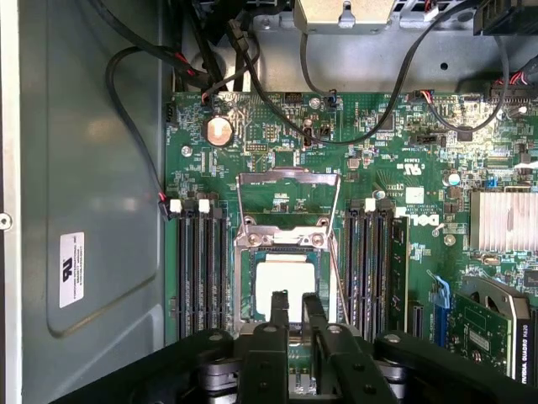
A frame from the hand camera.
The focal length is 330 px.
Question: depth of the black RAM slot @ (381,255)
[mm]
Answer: About 239 mm.

